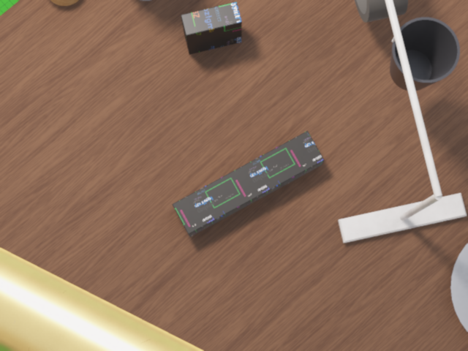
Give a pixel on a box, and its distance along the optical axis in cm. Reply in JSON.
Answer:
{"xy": [212, 28], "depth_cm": 117.2}

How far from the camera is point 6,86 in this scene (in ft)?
4.102

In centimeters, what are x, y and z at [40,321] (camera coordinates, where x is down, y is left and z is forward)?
(8.7, 11.6, 57.3)

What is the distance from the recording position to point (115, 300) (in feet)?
3.966

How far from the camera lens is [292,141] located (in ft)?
3.928

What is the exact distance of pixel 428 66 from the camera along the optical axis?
44.66 inches

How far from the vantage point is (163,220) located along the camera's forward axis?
48.19 inches

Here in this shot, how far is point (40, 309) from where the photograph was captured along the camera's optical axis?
1.889 ft

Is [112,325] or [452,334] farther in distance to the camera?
[452,334]

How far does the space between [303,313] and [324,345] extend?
0.048 metres

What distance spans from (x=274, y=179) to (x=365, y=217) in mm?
127

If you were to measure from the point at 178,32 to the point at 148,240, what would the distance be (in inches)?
10.87

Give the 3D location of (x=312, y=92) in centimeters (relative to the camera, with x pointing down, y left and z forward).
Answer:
(-10.8, -10.3, 124.9)

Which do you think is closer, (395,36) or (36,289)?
(36,289)

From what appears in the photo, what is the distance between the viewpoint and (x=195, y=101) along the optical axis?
4.091 ft

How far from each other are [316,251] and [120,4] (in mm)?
415

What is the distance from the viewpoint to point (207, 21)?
117.3cm
